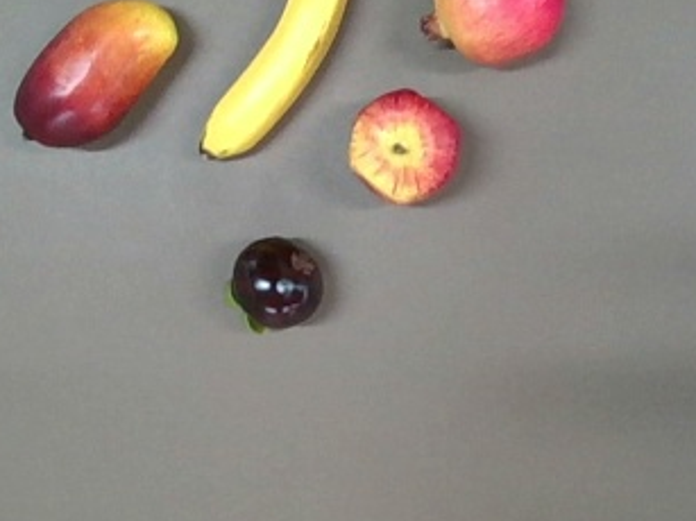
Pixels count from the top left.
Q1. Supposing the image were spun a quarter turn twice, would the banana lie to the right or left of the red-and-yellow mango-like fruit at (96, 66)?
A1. Left.

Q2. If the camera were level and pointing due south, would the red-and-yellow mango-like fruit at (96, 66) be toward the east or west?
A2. East.

